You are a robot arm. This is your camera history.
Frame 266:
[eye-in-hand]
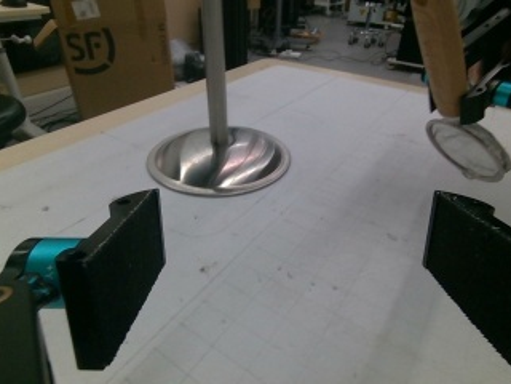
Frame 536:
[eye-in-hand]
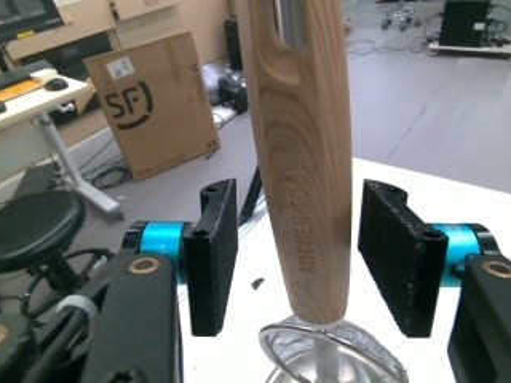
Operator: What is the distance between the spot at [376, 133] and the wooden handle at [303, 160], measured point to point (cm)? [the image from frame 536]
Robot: 205.2 cm
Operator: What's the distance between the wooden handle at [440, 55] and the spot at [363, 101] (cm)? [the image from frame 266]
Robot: 33.7 cm
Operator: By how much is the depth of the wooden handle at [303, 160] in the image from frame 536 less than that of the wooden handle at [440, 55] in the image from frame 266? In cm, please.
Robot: 11.0 cm
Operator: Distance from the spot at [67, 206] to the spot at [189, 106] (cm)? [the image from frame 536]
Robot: 97.1 cm
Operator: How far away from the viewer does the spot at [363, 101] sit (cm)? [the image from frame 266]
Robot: 52.5 cm
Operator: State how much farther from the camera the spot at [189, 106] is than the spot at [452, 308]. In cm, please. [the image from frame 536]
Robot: 145.1 cm
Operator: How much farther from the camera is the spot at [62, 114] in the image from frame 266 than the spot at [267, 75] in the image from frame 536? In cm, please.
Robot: 199.2 cm
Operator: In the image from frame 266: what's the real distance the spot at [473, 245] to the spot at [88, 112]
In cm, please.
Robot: 202.8 cm
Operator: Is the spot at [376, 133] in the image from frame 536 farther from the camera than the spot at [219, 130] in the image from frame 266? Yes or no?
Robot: yes
